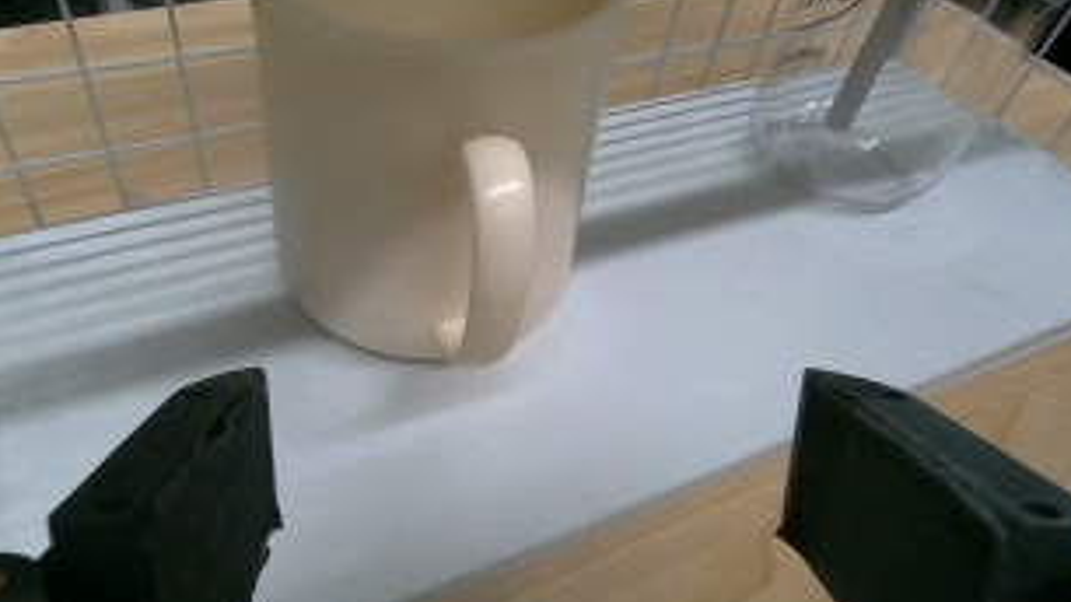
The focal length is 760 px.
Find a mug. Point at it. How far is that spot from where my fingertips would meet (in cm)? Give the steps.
Where the fingertips would meet: at (519, 425), depth ~ 11.4 cm
Mug: at (432, 50), depth ~ 13.7 cm
Forward = object depth - fingertip depth = 13.7 - 11.4 = 2.3 cm
Right of the fingertips ~ -1.4 cm
Down from the fingertips ~ -6.6 cm
Straight-line distance = sqrt(forward**2 + right**2 + down**2) = sqrt(2.3**2 + (-1.4)**2 + (-6.6)**2) = 7.1 cm
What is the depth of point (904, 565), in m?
0.08
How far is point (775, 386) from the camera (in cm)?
21.3
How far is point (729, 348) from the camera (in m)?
0.22
